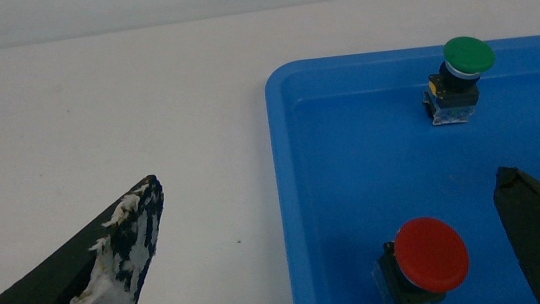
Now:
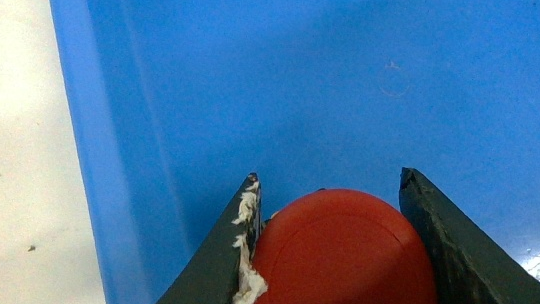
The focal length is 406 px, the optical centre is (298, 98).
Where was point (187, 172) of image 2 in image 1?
[324, 217]
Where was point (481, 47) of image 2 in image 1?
hidden
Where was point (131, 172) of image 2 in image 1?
[302, 205]
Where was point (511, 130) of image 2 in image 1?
hidden
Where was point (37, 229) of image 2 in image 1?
[243, 232]
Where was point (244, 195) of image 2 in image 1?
on the gripper
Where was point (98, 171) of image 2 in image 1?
[288, 200]
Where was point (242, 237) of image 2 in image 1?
on the gripper
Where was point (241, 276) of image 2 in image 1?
on the gripper
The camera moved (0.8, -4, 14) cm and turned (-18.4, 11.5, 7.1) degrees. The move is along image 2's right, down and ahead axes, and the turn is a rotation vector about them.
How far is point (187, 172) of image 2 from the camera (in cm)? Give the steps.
In image 1: (324, 217)
Lens distortion: small
Corrected for the turn = (324, 217) rotated by (18.4, -11.5, -7.1) degrees = (248, 85)
Disparity in y = 85 − 172 = -87 px
Pixels from centre = 85 − 98 = -13 px
Depth = (focal length × move down − pixels from centre × move ahead) ÷ disparity = (406 × (-4) − (-13) × 14) ÷ (-87) = (-1624 − (-182)) ÷ (-87) = -1442 ÷ (-87) = 16.6 cm
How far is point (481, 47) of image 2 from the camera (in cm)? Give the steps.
In image 1: hidden, so can't triangulate
Depth ≈ 21.0 cm
